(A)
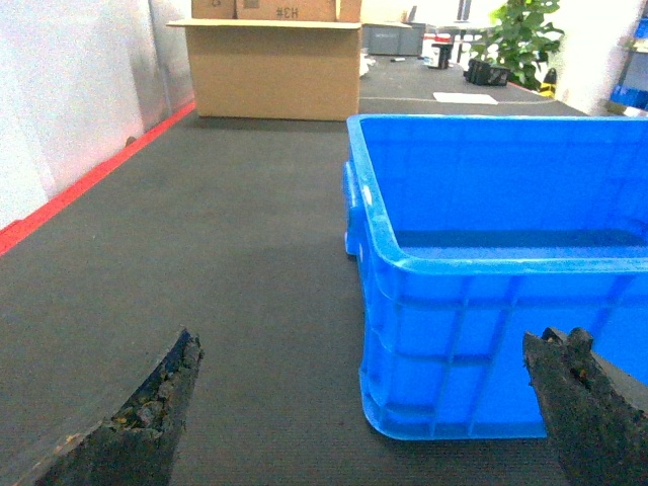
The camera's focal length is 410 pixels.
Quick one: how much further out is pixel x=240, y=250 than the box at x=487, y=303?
321 millimetres

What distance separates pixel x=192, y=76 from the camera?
1120 millimetres

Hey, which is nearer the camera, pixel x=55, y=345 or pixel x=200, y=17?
pixel x=55, y=345

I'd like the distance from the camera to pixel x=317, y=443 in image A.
325 millimetres

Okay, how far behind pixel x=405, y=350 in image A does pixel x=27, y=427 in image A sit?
59 millimetres

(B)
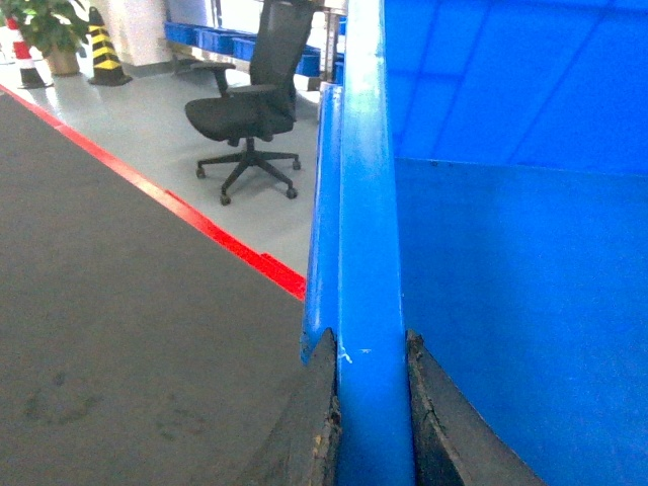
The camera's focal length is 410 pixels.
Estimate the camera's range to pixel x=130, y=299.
531 millimetres

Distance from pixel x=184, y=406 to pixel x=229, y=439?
61 millimetres

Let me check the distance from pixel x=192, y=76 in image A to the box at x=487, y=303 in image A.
1121 millimetres

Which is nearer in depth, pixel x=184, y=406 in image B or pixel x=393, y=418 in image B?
pixel x=393, y=418 in image B

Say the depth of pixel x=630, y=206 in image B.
314 millimetres

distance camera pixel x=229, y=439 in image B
387 millimetres

